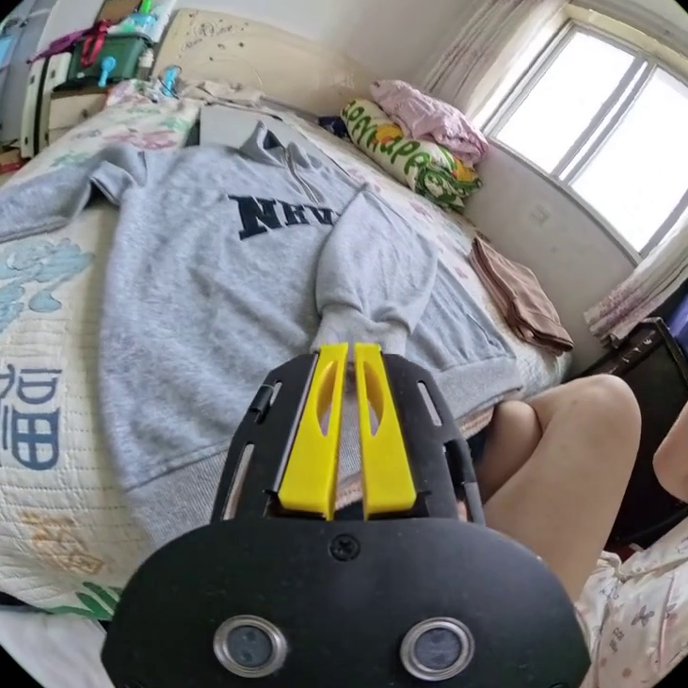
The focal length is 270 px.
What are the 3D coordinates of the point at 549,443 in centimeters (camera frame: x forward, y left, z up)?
(30.5, -30.4, -15.0)

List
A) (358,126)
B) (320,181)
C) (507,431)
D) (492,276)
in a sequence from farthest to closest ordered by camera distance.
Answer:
(358,126), (492,276), (320,181), (507,431)

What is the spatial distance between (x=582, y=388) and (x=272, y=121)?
165.7 centimetres

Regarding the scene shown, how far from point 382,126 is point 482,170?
750 mm

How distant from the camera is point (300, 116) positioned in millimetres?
1623

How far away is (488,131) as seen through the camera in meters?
1.527

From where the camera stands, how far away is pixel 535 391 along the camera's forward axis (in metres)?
0.598

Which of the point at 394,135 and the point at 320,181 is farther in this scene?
the point at 394,135

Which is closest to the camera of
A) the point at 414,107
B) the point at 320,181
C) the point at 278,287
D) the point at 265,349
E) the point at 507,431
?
the point at 265,349

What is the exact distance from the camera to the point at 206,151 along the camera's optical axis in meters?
0.491

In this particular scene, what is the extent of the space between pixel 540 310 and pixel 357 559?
38.36 inches

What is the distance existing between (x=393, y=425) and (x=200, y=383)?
0.189 meters

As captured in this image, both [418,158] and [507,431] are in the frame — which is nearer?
[507,431]

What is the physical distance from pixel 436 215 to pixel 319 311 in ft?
3.813

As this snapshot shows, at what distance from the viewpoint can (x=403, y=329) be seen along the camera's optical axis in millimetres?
371

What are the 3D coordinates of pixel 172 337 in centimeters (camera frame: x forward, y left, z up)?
(22.3, 16.4, 0.6)

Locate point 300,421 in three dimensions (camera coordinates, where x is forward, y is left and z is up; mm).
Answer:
(85, 14, -25)

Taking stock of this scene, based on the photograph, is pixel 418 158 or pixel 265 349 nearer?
pixel 265 349

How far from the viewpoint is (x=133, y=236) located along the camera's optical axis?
26.1cm

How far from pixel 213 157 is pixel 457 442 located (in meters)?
0.704

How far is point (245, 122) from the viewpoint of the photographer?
864 mm

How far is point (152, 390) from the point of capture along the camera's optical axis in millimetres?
184

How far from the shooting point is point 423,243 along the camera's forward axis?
2.156 feet
